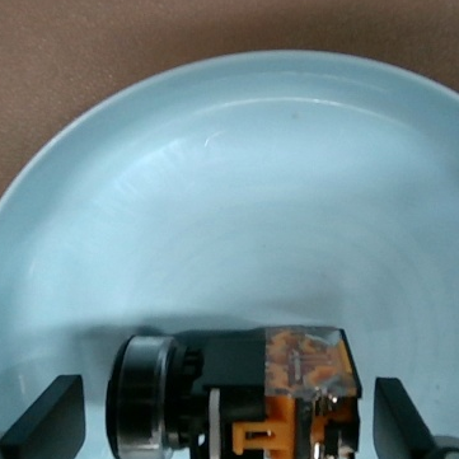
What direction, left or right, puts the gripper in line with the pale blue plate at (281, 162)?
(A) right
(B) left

A

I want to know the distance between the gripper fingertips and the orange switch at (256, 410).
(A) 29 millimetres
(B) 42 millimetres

B

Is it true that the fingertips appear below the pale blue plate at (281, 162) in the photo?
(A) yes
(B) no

A

